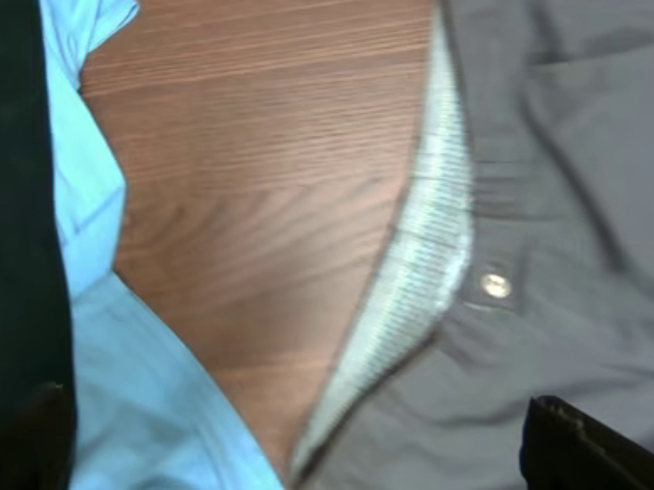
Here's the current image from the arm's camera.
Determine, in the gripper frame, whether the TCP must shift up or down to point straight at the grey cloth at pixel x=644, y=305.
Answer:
Move down.
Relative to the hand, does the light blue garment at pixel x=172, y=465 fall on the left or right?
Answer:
Left, no doubt.
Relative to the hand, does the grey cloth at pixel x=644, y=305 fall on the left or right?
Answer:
Right, no doubt.
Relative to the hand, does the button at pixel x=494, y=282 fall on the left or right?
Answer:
Right, no doubt.
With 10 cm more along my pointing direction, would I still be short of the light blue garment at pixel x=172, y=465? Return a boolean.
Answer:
True
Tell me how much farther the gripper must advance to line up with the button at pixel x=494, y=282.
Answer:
27.9 cm.
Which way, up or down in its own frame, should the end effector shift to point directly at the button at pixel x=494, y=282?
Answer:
Move down.
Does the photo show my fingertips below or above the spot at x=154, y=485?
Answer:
In the photo, the fingertips are above the spot at x=154, y=485.
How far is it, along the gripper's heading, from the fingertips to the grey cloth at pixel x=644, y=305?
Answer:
The grey cloth at pixel x=644, y=305 is 27.6 cm ahead.
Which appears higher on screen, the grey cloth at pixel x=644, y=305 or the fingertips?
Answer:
The grey cloth at pixel x=644, y=305 is higher in the image.
